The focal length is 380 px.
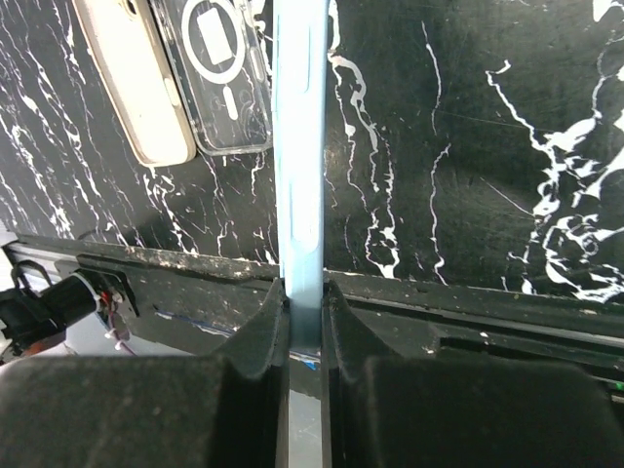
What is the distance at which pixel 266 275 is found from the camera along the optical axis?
1.115 feet

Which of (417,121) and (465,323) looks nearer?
(417,121)

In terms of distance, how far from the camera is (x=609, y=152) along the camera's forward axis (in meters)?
0.166

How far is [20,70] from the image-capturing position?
1.331 ft

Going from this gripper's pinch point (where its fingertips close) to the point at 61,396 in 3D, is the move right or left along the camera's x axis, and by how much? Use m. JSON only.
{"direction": "left", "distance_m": 0.020}

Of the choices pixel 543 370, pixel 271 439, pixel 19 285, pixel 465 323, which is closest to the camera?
pixel 543 370

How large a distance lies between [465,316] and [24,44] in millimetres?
475

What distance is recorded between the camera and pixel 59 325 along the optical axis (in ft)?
1.643

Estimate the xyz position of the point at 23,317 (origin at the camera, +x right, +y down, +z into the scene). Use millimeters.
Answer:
(-354, 98, 464)

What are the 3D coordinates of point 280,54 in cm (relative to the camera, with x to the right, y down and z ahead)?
(-0.8, -4.8, 9.9)

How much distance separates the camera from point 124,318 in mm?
554

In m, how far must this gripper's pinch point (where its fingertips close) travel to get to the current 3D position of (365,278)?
0.133

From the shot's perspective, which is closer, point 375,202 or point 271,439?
point 271,439

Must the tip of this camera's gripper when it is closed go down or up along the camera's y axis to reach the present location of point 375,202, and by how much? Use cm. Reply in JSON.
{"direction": "up", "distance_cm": 4.2}

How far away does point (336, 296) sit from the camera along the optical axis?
12.2 centimetres

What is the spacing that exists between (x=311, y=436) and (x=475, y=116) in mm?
366

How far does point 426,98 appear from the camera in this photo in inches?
7.77

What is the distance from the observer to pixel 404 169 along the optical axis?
221 millimetres

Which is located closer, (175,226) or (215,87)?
(215,87)

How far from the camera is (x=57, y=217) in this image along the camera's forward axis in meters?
0.530

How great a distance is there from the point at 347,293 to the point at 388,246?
61mm

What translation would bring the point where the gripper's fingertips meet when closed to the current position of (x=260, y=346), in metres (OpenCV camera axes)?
(-0.010, 0.004, -0.065)

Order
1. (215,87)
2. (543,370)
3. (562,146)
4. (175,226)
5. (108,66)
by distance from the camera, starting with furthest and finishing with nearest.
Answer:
1. (175,226)
2. (108,66)
3. (215,87)
4. (562,146)
5. (543,370)

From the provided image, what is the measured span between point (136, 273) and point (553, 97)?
46.4 centimetres

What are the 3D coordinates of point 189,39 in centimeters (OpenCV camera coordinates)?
(-8.5, -13.7, 26.2)

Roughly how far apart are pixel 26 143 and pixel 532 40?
0.555 m

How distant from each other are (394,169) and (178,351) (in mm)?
407
